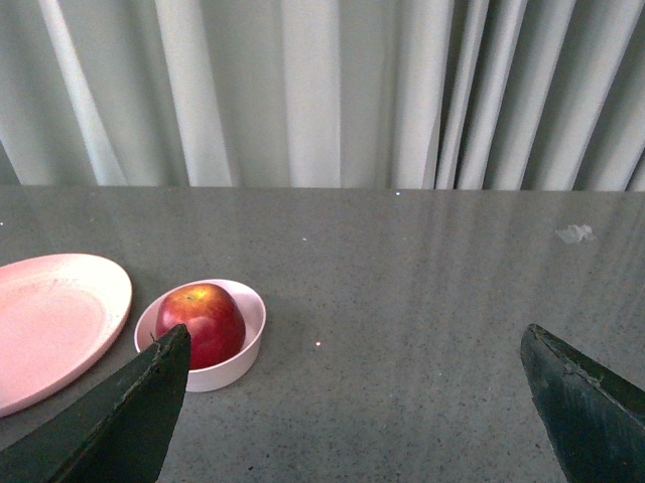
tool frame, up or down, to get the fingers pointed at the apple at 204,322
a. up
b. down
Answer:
b.
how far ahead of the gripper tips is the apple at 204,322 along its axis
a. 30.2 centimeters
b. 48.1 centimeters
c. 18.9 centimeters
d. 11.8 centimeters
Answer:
c.
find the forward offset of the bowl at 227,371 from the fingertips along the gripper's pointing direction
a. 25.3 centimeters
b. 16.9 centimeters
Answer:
b.
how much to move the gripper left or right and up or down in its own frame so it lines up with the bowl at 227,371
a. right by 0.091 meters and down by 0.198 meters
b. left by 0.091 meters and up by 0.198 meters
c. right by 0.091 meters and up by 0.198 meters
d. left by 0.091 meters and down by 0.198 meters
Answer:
d.
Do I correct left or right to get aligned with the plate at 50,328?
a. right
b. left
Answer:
b.
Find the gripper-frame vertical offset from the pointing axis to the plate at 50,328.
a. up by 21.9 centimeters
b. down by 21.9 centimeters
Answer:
b.
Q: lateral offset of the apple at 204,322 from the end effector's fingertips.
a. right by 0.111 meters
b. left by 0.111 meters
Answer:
b.
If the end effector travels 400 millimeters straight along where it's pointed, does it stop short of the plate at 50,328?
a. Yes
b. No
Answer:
b.
